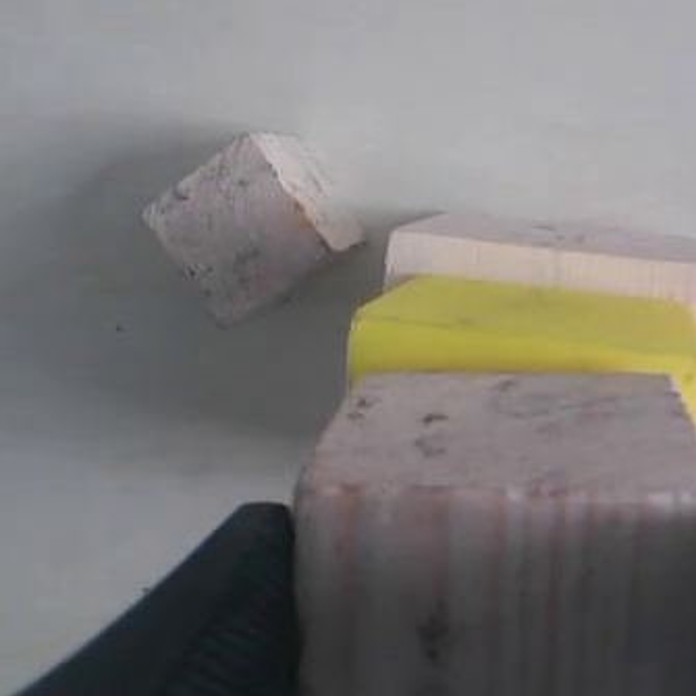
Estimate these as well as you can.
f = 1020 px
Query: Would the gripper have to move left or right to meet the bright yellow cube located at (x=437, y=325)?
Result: Left.
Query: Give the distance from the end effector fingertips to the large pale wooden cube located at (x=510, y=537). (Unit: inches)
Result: Around 0.7 inches.
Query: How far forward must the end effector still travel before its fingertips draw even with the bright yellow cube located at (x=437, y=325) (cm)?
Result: Around 5.6 centimeters.
